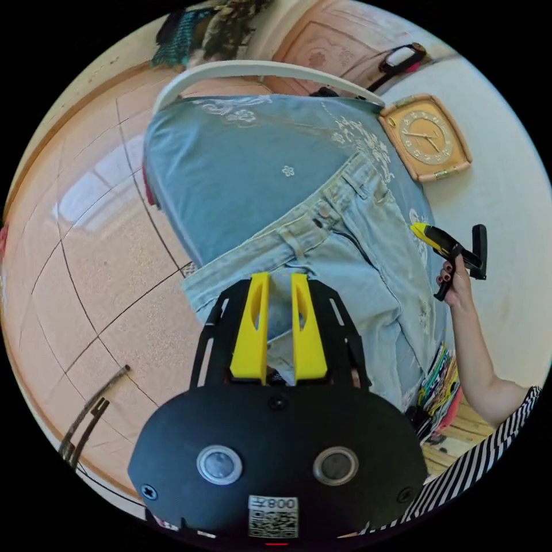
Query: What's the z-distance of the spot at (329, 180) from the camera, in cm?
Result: 33.5cm
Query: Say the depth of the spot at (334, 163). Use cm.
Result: 35.1cm
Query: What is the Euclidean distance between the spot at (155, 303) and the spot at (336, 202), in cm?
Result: 93.8cm
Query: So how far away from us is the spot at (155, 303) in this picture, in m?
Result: 0.719m
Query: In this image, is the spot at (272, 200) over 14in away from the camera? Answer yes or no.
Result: no
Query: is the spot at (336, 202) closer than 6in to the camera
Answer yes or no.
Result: no
